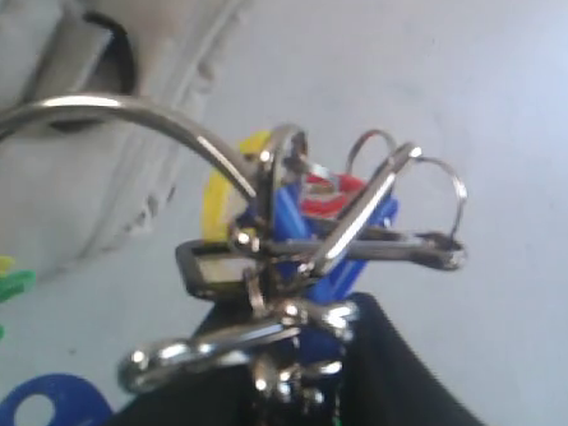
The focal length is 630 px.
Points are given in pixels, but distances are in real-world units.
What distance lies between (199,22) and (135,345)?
20.0 centimetres

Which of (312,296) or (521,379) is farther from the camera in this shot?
(521,379)

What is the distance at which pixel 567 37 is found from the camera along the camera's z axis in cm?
49.6

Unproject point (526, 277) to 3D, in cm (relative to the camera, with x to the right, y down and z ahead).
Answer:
(17.2, 4.6, 44.9)

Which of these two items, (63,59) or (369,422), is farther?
(63,59)

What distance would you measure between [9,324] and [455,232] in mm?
288

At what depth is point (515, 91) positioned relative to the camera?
47.5cm

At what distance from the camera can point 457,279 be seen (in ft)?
1.43

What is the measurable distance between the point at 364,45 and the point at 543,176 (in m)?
0.17

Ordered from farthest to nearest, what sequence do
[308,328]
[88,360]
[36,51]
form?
1. [88,360]
2. [36,51]
3. [308,328]

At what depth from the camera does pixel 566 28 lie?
0.50 m

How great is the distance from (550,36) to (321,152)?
222mm

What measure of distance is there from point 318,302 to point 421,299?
33.1cm

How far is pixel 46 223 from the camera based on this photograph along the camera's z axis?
0.25 meters

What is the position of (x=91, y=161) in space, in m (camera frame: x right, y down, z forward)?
(-0.079, -0.021, 0.261)

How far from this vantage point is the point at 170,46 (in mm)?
269

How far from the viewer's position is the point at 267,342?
96 mm

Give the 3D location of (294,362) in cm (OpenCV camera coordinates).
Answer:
(0.2, 2.2, 9.5)

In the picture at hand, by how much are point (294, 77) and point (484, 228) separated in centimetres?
17.3

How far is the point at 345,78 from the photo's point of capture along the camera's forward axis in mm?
443

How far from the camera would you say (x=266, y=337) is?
9.7 cm

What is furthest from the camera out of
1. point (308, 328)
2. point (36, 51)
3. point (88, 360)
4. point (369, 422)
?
point (88, 360)

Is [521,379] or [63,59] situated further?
[521,379]
